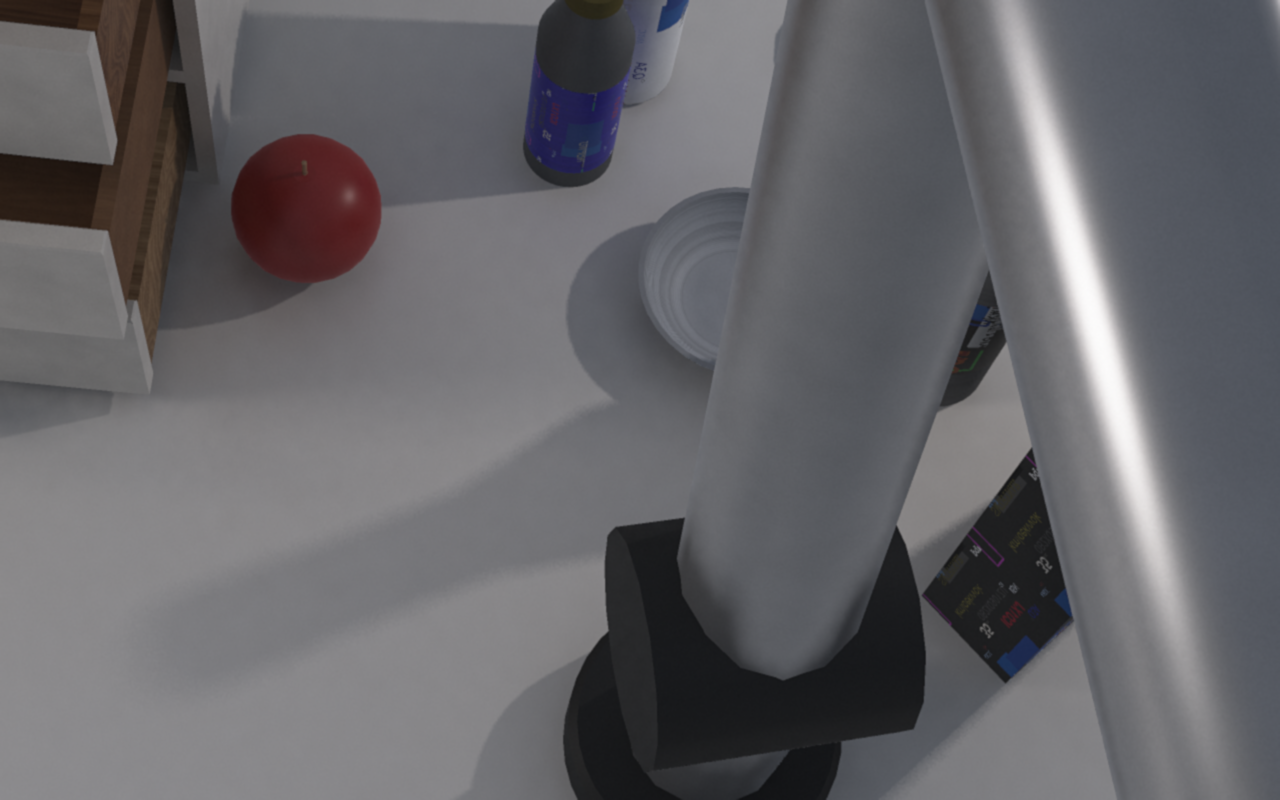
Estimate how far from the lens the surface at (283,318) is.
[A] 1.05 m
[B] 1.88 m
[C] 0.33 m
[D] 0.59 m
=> [A] 1.05 m
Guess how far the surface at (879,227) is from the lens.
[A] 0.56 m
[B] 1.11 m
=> [A] 0.56 m
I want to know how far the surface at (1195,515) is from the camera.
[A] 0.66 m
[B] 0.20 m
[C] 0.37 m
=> [C] 0.37 m
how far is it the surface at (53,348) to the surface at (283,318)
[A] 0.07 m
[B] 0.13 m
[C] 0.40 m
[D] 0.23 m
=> [B] 0.13 m
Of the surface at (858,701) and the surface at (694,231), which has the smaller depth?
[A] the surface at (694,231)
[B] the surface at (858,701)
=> [B] the surface at (858,701)
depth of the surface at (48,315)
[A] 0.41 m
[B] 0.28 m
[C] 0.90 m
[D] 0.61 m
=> [C] 0.90 m
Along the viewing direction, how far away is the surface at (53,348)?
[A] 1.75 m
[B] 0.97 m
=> [B] 0.97 m
